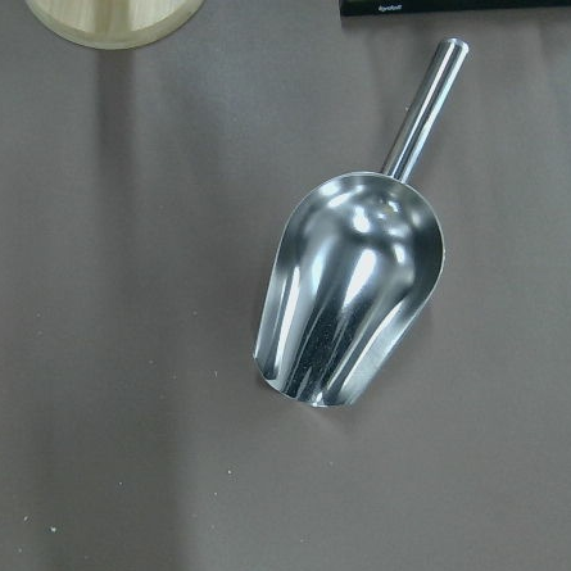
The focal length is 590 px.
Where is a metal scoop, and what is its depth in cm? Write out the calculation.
Position in the image: (359, 262)
Edge pixels: (324, 183), (442, 265)
Apparent span = √((442 − 324)² + (265 − 183)²) = 144 px
True span ≈ 8.5 cm
Depth = focal length × true span ÷ apparent span = 590 × 8.5 ÷ 144 = 34.8 cm
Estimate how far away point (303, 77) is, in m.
0.417
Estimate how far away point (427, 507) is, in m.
0.372
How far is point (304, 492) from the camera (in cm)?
37.6
